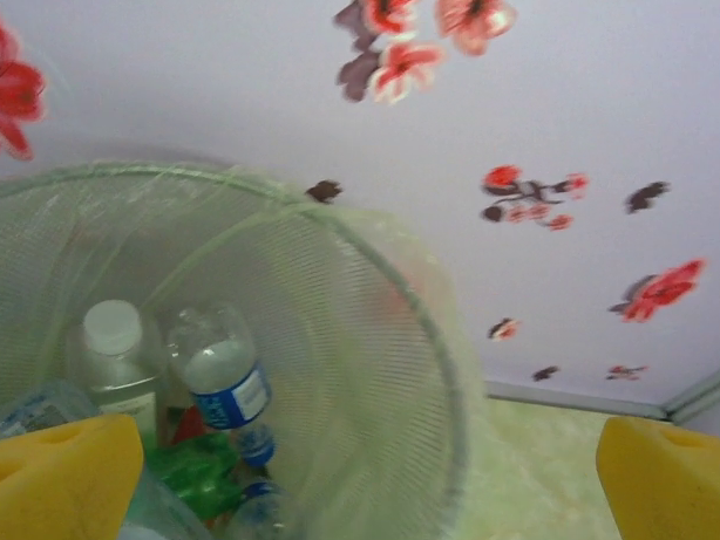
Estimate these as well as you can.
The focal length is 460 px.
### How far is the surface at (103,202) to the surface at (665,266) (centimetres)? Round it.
The distance is about 59 centimetres.

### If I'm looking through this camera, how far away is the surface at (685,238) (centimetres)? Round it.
52 centimetres, roughly.

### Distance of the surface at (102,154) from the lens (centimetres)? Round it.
38 centimetres, roughly.

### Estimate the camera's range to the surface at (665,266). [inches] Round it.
Somewhere near 22 inches.

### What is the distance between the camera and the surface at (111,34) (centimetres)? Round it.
Depth: 32 centimetres.

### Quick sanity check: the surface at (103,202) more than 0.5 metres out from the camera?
no

